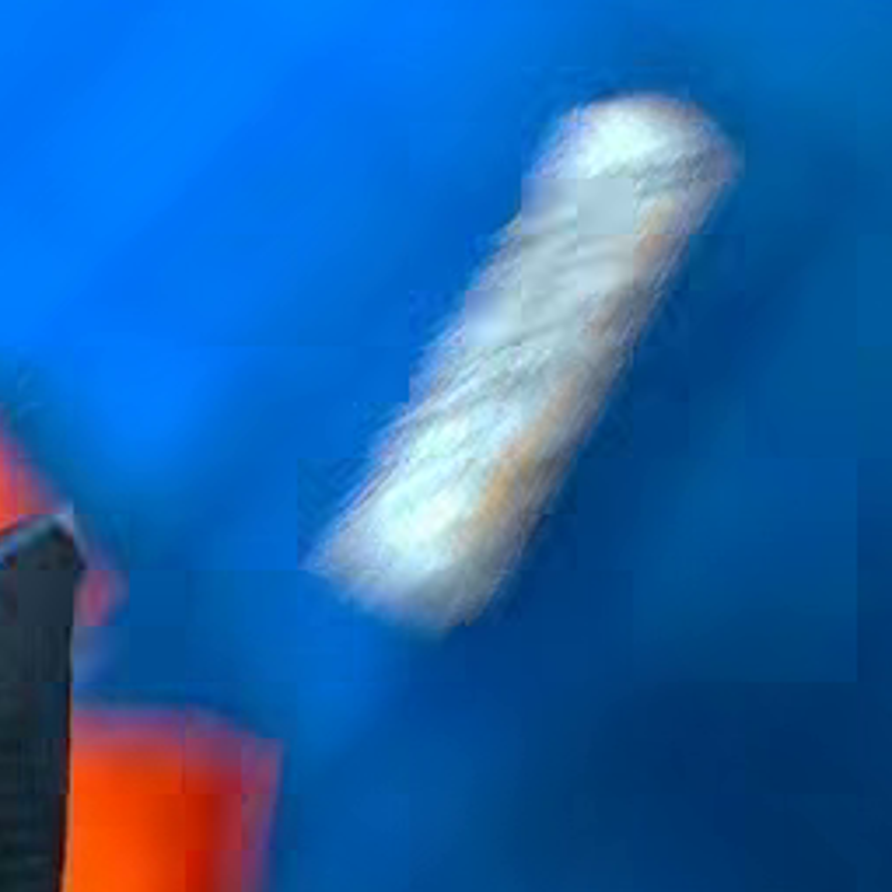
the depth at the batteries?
Roughly 14.8cm

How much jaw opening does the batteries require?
Roughly 2.0cm

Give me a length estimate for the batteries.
Roughly 6.9cm

